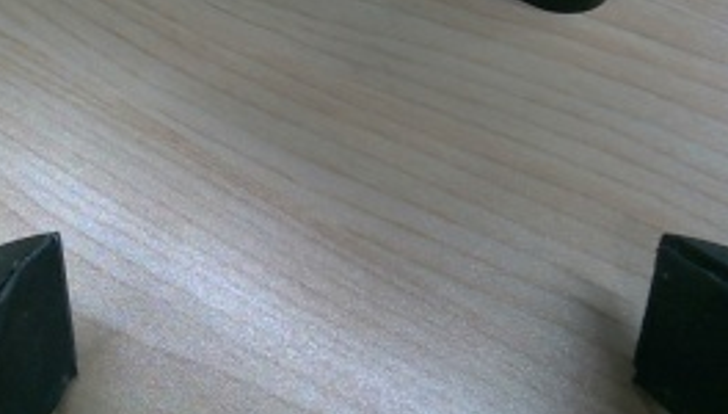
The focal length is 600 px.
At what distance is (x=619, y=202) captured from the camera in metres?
0.114

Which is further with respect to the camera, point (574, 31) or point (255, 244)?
point (574, 31)

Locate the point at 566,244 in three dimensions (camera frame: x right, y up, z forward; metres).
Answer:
(0.035, -0.007, 0.109)

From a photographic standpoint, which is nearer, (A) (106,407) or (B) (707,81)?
(A) (106,407)

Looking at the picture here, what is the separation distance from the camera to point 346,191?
4.35 inches

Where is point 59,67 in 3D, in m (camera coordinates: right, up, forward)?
(-0.063, 0.029, 0.119)

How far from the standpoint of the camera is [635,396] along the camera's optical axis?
9.8 cm

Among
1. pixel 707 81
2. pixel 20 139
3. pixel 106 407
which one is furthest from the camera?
pixel 707 81

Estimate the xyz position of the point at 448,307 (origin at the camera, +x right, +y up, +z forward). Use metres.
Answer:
(0.014, -0.017, 0.102)

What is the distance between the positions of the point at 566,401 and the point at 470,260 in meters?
0.027

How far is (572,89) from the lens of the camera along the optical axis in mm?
126

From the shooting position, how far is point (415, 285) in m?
0.103

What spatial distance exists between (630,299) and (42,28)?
12.7cm

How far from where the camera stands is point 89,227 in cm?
10.3

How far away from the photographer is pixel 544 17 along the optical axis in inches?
5.34

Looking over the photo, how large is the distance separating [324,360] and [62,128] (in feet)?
0.223

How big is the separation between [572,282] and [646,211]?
0.021m

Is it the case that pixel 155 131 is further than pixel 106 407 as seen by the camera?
Yes

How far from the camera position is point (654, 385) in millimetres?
94

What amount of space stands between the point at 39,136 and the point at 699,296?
0.365 feet

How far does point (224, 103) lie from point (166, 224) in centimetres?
2.8

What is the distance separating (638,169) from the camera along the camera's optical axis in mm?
118

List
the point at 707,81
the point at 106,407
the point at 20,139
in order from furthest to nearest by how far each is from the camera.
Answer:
the point at 707,81, the point at 20,139, the point at 106,407
